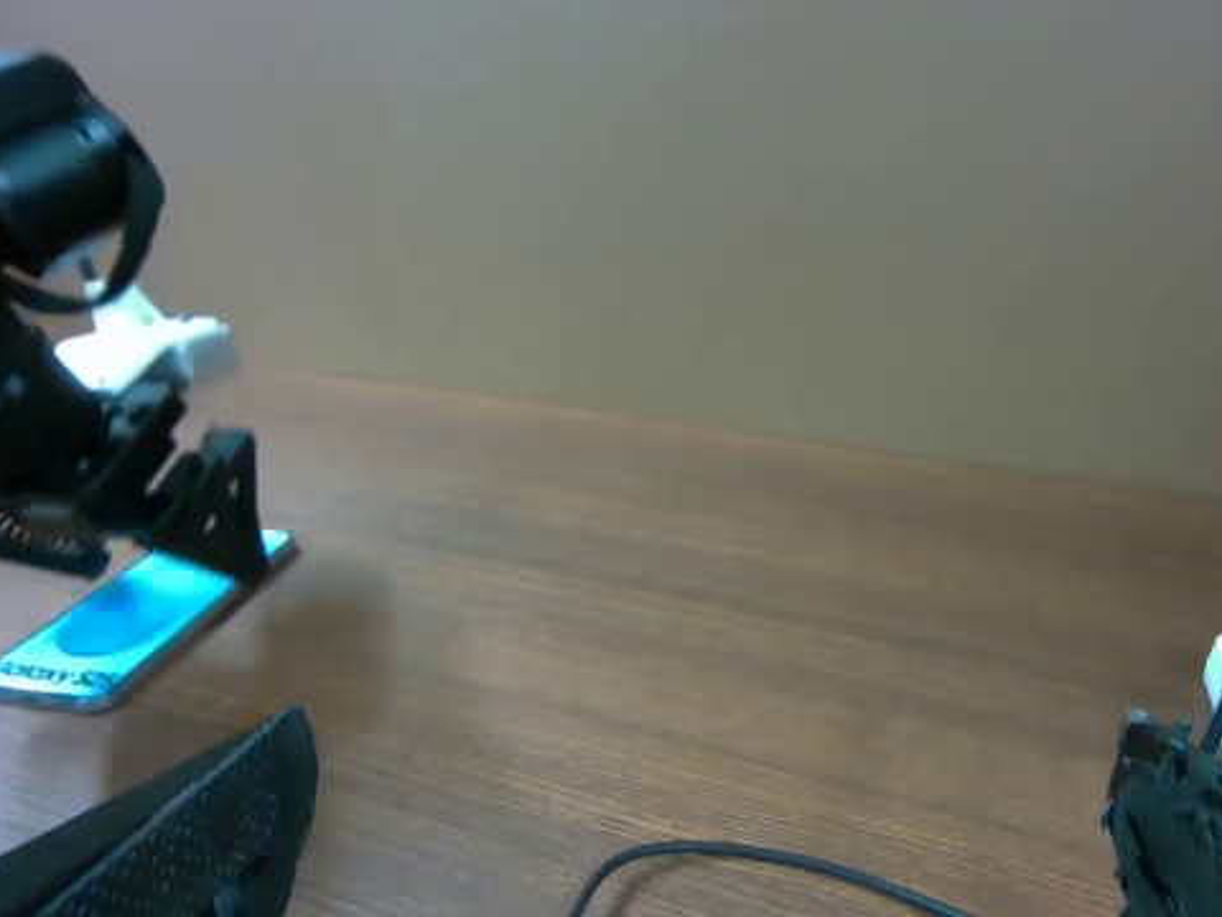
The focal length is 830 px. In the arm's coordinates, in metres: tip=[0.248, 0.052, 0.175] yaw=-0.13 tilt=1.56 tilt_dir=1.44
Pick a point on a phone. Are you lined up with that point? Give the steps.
Phone: at (75, 666)
Spot straight below the gripper: below the image
Offset right in the image ≈ -0.285 m
Offset up in the image ≈ 0.220 m
Image right, in the arm's axes = (cos(yaw), sin(yaw)) = (cos(-0.13), sin(-0.13)) = (0.992, -0.130)
Image up, in the arm's axes = (-sin(yaw), cos(yaw)) = (0.130, 0.992)
Move = offset right × image right + offset up × image up = -0.285 × (0.992, -0.130) + 0.220 × (0.130, 0.992) = (-0.254, 0.255) m
Goal = tip + move = (0.248, 0.052) + (-0.254, 0.255) = (-0.006, 0.307) m
Distance to move = √((-0.254)² + 0.255²) = 0.360 m
Lined up (within 0.02 m)? 0.360 ≥ 0.02, so no
